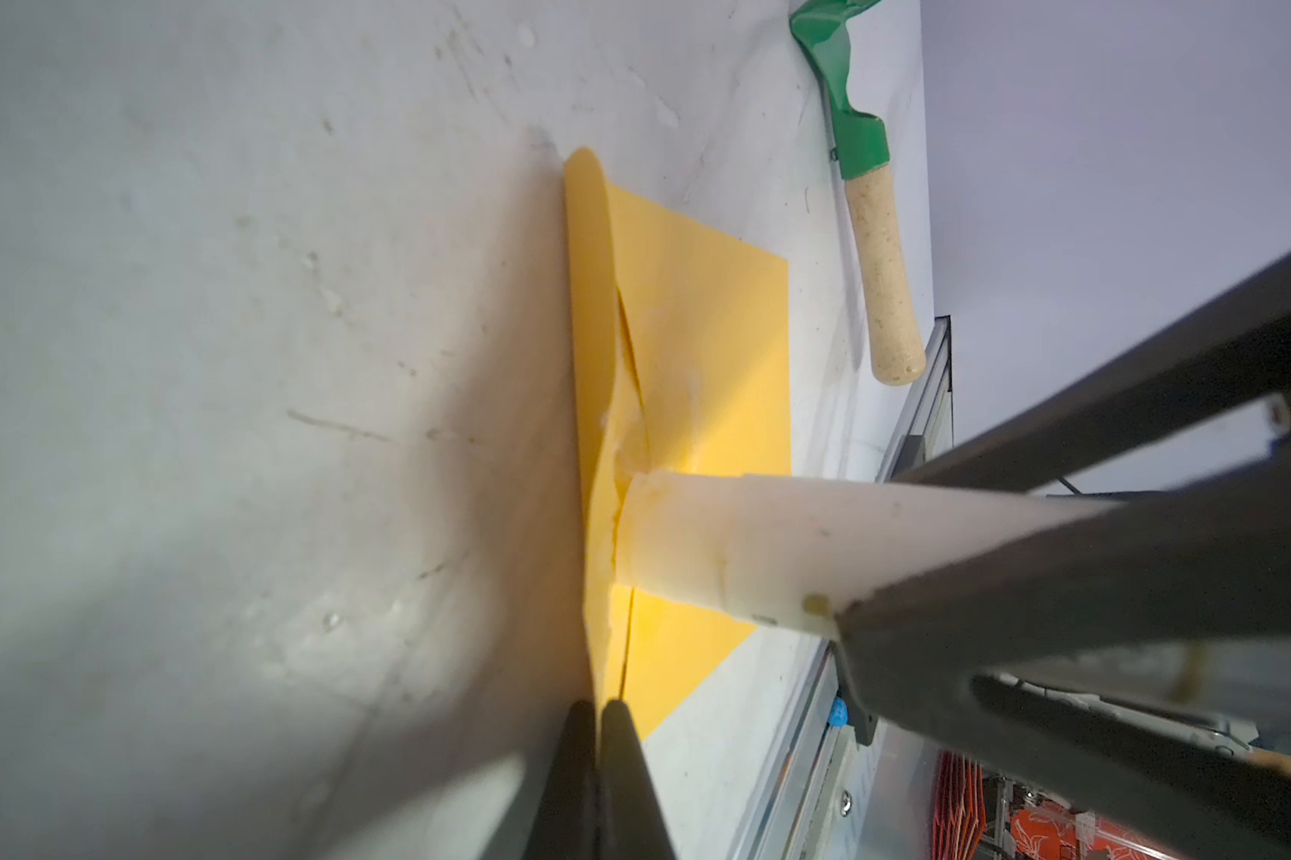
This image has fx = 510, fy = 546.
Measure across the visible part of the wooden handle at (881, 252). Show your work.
Physical span ~ 8.7 cm
Edge pixels: (870, 171), (901, 384)
Span in the image = sqrt((901 - 870)**2 + (384 - 171)**2) = 215 px
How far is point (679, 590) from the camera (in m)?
0.093
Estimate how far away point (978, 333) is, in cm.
49.9
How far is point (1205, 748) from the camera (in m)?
0.061
